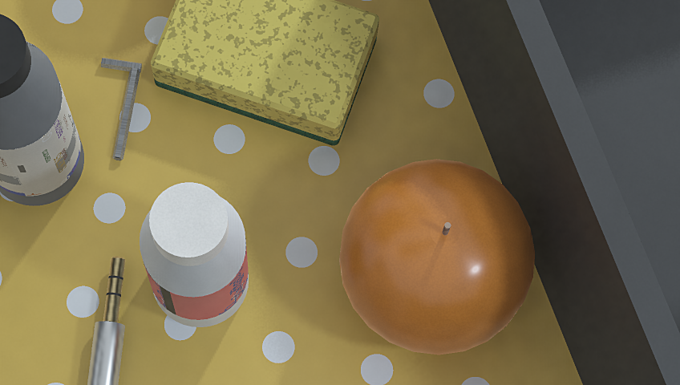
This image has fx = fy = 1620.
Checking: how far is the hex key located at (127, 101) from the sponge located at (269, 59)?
2.7 inches
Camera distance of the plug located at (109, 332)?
27.2 inches
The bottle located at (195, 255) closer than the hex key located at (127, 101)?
yes
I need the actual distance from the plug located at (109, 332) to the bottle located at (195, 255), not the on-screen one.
3.6 inches
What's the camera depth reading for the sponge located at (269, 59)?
28.2 inches
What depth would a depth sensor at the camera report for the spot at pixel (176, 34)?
28.3 inches
